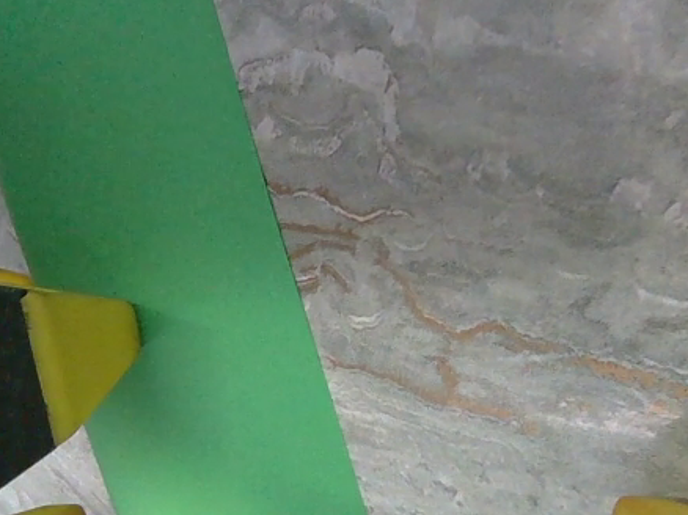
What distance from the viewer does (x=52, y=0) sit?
169mm

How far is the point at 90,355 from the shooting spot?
14.3 cm

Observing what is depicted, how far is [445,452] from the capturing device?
0.121 meters

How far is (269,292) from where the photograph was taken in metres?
0.143

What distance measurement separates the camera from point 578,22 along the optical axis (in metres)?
0.087

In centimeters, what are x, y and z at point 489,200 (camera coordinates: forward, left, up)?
(10.2, -2.4, 0.9)

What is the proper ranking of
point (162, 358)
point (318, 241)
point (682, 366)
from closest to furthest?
1. point (682, 366)
2. point (318, 241)
3. point (162, 358)

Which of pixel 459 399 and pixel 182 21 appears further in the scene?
pixel 182 21

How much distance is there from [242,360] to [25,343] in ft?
0.162

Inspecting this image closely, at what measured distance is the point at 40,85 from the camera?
0.182 m

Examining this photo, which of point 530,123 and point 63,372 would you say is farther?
point 63,372

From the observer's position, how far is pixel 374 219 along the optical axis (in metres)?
0.118

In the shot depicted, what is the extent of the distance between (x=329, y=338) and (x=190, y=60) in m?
0.070

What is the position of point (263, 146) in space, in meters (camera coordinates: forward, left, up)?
(0.133, 0.017, 0.023)

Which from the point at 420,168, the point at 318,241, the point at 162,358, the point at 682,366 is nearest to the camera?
the point at 682,366

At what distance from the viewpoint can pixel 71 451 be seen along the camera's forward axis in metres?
0.252

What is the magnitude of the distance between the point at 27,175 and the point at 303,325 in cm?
11.7

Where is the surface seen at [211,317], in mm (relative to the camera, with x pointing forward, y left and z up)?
(156, 34, -16)

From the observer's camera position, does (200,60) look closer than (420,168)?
No

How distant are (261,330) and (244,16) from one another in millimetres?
69

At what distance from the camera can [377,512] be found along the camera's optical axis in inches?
5.47

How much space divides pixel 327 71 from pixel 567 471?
0.277 ft

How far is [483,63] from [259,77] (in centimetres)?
5.0
